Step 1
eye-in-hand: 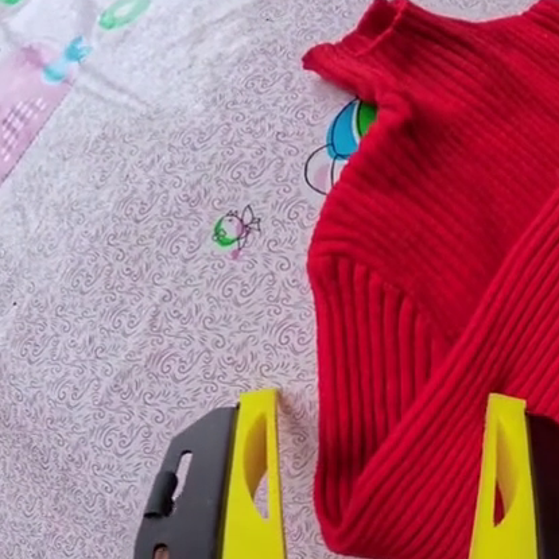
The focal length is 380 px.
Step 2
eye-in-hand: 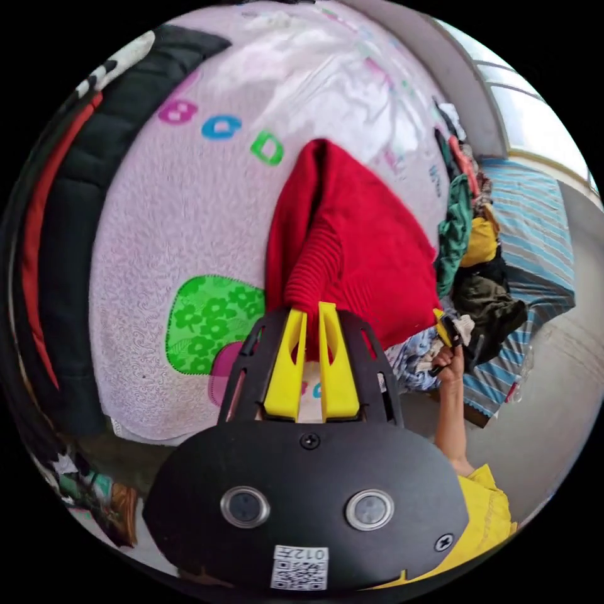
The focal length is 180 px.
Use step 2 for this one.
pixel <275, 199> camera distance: 0.166 m
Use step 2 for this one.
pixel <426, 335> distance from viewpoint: 0.738 m
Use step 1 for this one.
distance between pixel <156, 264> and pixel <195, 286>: 0.022 m
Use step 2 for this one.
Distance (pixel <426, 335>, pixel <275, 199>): 0.879 m
